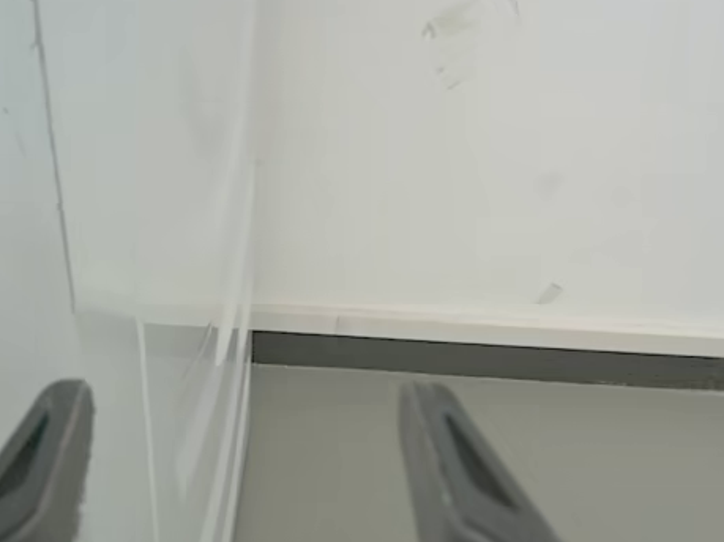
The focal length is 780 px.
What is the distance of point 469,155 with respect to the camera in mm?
786

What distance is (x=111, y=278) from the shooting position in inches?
7.12

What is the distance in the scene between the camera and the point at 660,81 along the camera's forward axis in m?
0.756

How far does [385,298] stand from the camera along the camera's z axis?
852 mm

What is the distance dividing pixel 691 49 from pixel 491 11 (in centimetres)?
17.6

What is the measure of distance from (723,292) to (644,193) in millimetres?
142

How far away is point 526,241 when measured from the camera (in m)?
0.822

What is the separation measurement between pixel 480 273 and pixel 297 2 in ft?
1.063

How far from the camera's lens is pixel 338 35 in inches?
29.07

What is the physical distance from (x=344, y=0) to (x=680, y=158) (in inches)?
13.50

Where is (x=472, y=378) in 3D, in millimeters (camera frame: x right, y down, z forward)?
(119, 120, 879)

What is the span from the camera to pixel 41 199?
141 millimetres

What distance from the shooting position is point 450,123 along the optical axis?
0.773 meters

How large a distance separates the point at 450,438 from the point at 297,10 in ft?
2.241

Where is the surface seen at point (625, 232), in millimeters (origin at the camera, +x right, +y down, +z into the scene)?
(253, -35, 817)

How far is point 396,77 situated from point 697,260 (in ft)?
1.155

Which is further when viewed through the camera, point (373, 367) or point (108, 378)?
point (373, 367)

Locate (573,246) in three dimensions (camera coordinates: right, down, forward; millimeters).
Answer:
(206, -22, 823)

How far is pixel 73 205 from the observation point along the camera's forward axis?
0.484 ft
